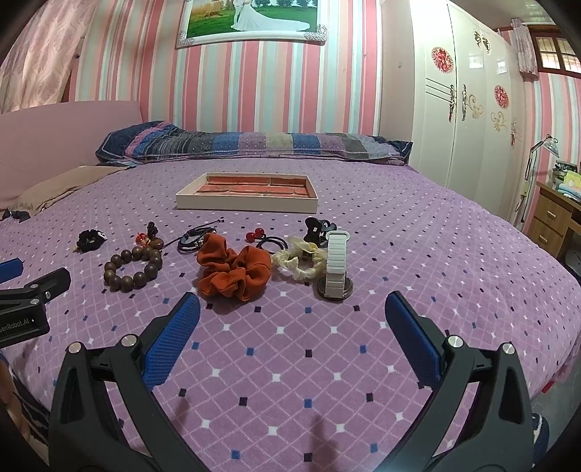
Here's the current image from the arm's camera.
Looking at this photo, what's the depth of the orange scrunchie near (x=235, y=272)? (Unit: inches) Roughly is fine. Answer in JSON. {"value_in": 9}
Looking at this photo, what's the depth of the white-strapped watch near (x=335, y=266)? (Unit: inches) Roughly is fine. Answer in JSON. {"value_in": 9}
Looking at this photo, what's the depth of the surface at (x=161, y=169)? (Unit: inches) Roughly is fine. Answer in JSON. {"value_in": 39}
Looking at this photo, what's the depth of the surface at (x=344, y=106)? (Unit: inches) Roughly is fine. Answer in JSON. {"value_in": 68}
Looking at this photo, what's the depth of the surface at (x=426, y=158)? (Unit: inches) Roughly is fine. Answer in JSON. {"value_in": 52}
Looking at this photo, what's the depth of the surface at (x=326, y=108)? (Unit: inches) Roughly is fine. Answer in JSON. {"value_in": 68}
